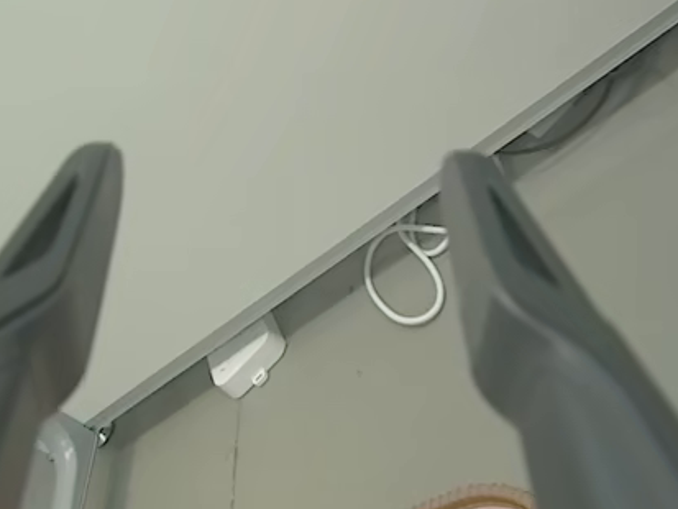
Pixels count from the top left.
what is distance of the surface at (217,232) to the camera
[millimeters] Approximately 856 mm
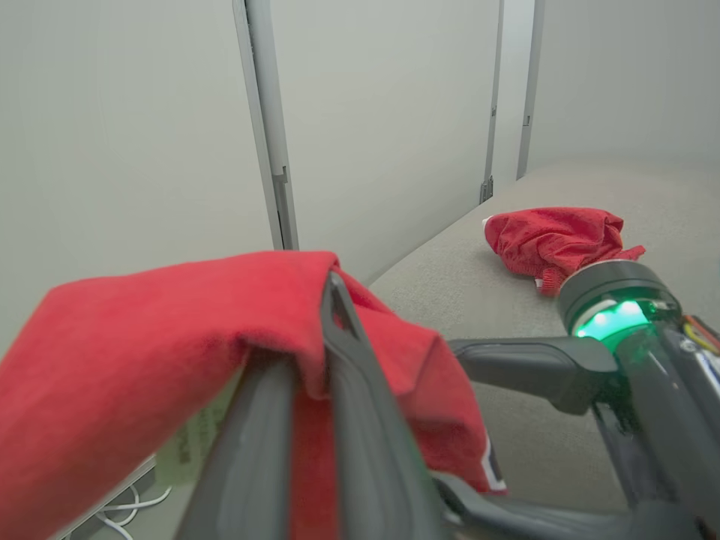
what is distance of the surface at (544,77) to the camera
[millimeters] Approximately 1324 mm
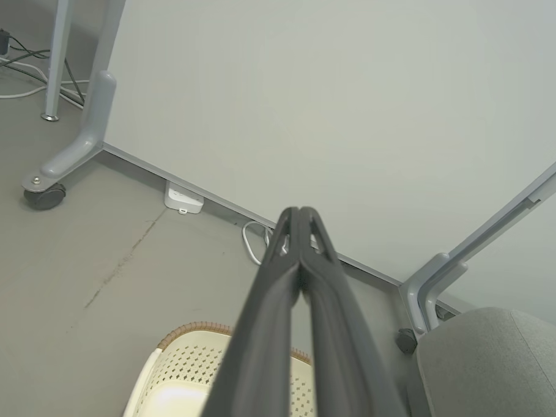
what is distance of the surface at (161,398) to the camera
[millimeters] Approximately 489 mm
